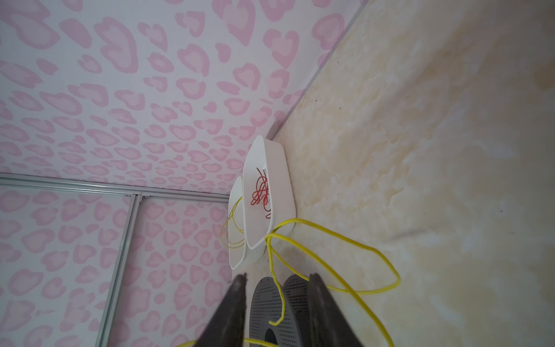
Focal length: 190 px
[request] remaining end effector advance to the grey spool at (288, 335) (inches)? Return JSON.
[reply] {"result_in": 3.4}
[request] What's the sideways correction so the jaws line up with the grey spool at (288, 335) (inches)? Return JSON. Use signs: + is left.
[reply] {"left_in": -0.7}
